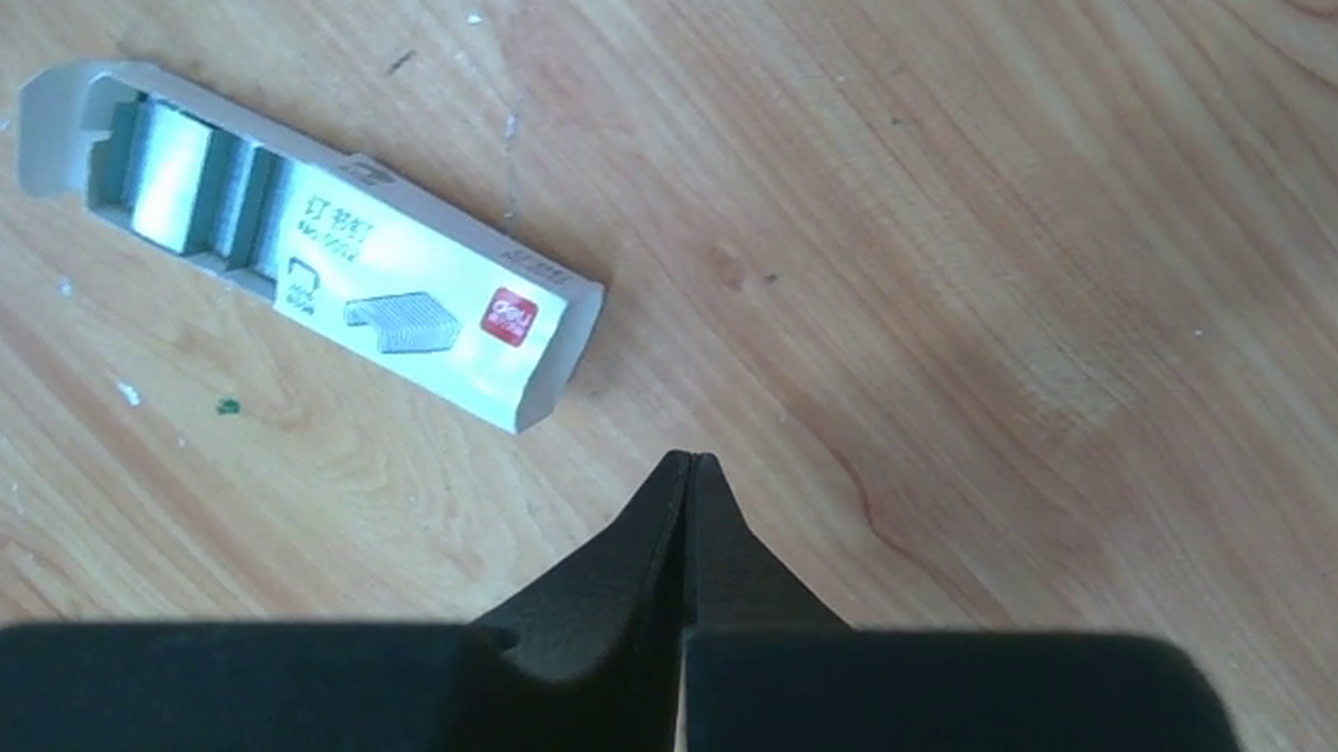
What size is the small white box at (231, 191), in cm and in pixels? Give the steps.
Real size: about 11.0 cm
Edges: (23, 88), (576, 362)
Size in the image = sqrt((576 - 23)^2 + (362 - 88)^2) = 617 px
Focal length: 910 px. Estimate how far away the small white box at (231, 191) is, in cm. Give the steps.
Distance from the camera = focal length * real size / size in the image = 910 * 11.0 / 617 = 16.2 cm
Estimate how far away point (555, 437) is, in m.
0.187
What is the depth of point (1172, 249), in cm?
15.4
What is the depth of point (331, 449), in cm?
19.8
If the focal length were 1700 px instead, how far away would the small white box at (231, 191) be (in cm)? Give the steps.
Distance from the camera = focal length * real size / size in the image = 1700 * 11.0 / 617 = 30.3 cm
